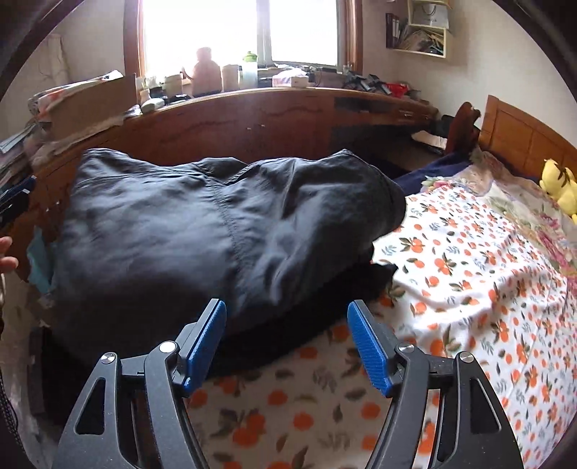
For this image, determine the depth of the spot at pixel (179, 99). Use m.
0.623 metres
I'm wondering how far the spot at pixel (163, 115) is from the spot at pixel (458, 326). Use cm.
79.5 centimetres
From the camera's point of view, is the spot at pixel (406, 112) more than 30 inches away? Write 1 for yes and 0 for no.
1
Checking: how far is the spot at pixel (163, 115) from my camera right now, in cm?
48.1 centimetres
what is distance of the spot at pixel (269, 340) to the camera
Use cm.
18.5 centimetres
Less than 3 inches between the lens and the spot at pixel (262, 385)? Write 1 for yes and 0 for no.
0
